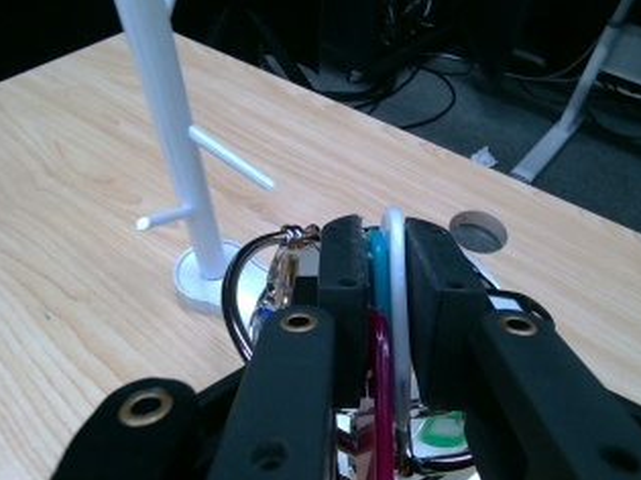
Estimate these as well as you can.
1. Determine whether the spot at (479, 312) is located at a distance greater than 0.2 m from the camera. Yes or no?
no
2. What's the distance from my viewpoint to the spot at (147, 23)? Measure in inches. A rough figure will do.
8 in
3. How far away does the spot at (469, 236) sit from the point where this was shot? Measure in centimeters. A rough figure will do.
37 cm
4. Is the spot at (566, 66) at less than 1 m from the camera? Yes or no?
no
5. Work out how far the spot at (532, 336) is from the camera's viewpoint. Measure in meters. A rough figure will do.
0.07 m
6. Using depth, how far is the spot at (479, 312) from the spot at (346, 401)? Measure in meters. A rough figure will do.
0.03 m
